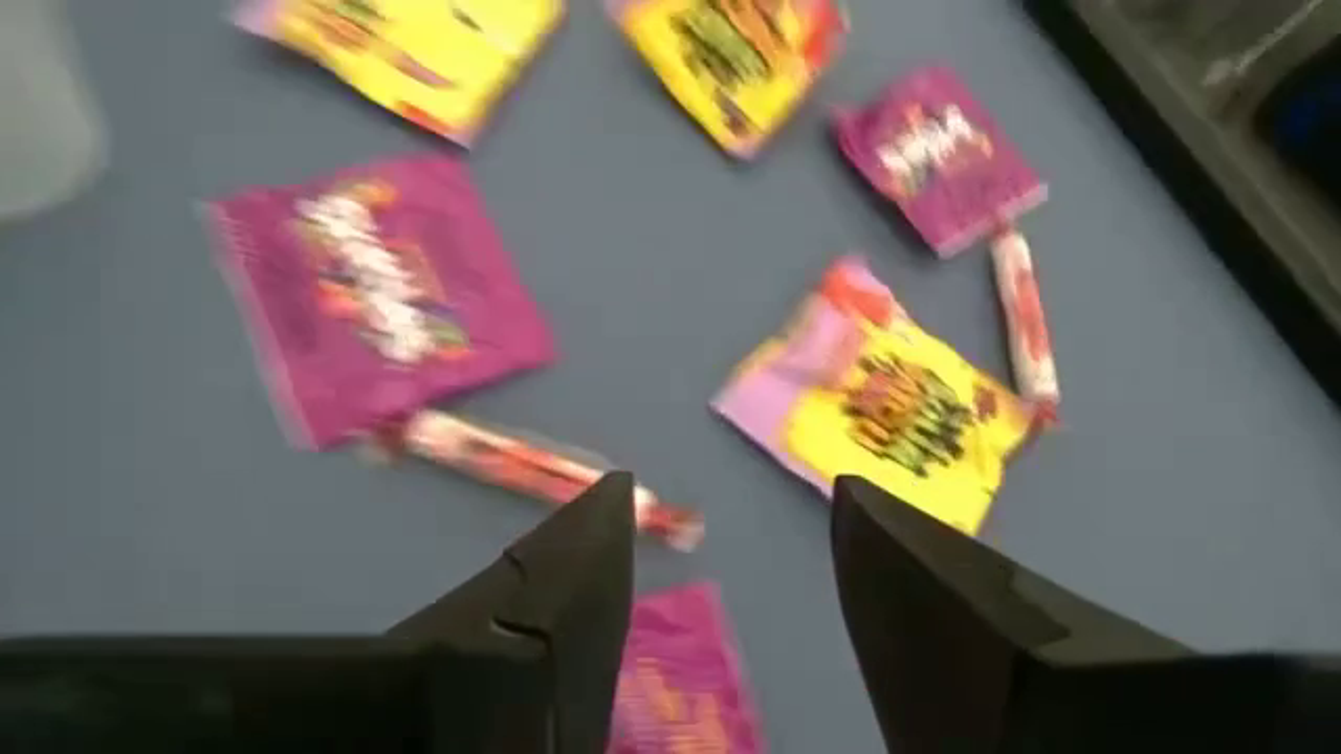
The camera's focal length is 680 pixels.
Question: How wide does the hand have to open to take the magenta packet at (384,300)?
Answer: For the magenta packet at (384,300), the width is 2.8 inches.

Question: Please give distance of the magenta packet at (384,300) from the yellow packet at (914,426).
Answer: Between the magenta packet at (384,300) and the yellow packet at (914,426), the distance is 6.4 inches.

